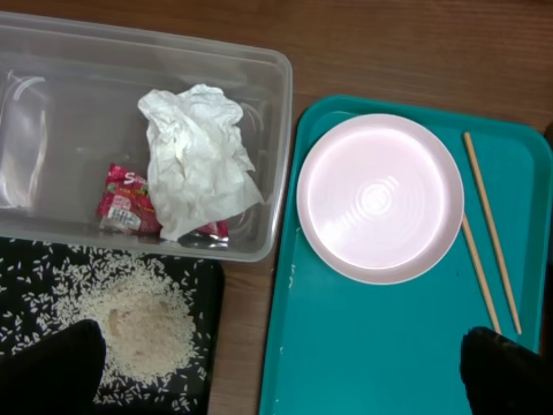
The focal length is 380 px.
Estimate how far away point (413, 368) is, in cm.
41.9
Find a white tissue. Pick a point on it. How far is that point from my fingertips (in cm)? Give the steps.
Where the fingertips would meet: pixel (281, 341), depth ≈ 9.5 cm
White tissue: pixel (203, 190), depth ≈ 37.6 cm
Forward = object depth - fingertip depth = 37.6 - 9.5 = 28.1 cm
Right of the fingertips ≈ -8.1 cm
Down from the fingertips ≈ -5.2 cm
Total distance = √(forward² + right² + down²) = √(28.1² + (-8.1)² + (-5.2)²) = 29.7 cm
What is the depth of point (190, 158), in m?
0.372
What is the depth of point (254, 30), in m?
0.433
